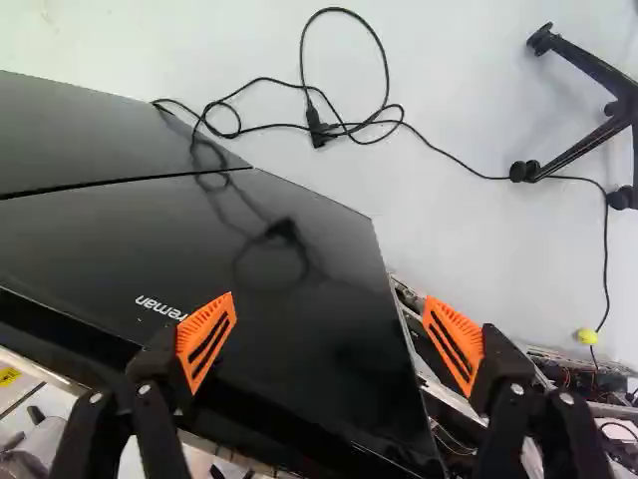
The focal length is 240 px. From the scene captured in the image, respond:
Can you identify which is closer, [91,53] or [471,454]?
[471,454]

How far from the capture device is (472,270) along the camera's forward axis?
94.9 cm

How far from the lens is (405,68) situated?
73.9 cm

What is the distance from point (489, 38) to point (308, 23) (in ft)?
1.807

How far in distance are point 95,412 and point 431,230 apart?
3.146 feet

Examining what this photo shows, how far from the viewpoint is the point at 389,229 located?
0.919 m

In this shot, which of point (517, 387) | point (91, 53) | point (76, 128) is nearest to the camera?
point (517, 387)

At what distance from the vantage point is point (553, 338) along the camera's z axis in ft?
3.356

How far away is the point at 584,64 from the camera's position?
0.572 metres

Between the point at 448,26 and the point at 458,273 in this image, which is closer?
the point at 448,26

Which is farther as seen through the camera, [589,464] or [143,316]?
[143,316]

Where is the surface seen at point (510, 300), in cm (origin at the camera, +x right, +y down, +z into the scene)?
(75.3, 20.8, 98.0)

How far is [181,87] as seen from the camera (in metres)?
0.809

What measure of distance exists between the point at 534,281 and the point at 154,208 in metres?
1.248

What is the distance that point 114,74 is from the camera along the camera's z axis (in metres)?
0.810

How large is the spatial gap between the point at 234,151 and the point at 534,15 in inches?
40.45

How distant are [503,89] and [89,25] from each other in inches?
55.31

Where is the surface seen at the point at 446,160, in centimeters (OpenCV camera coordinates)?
(40.4, -31.4, 82.1)

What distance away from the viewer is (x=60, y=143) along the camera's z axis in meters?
0.345

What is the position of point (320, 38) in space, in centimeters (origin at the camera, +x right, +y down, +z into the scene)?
(-2.8, -66.1, 73.0)

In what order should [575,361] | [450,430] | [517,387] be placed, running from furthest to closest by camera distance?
[575,361] → [450,430] → [517,387]

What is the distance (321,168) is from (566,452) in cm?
87.5

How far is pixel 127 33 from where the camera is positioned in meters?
0.764
